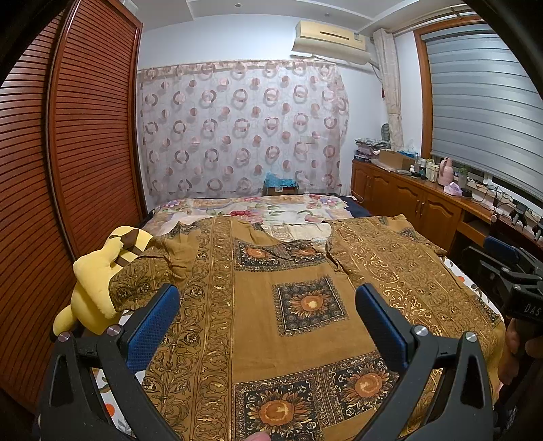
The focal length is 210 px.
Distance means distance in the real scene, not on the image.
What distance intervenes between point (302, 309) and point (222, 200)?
1.303 m

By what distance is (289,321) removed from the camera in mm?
257

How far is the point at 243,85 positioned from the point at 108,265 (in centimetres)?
200.5

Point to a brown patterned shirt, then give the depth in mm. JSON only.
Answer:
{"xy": [272, 305], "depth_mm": 283}

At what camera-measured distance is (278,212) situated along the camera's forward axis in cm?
129.3

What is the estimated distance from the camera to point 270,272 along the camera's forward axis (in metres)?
0.347

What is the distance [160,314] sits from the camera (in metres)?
0.082

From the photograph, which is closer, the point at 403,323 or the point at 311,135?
the point at 403,323

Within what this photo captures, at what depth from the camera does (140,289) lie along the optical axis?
0.275 meters

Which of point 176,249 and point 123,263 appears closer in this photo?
point 176,249

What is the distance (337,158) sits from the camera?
213.1cm

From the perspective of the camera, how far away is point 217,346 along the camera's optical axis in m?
0.217

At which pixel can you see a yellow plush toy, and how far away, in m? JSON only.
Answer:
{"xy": [95, 288], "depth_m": 0.363}

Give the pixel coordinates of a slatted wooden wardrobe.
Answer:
(68, 136)

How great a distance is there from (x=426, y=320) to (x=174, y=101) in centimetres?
235.3

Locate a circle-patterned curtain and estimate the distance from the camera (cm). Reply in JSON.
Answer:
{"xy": [241, 129], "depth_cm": 194.1}

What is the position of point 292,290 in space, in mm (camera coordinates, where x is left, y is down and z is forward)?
(-40, 97, 313)

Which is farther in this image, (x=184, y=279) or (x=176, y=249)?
(x=176, y=249)

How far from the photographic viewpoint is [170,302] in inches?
3.69

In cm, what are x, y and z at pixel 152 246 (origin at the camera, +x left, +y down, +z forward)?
(21.8, 3.6, 36.2)

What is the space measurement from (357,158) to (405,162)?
2.242 ft
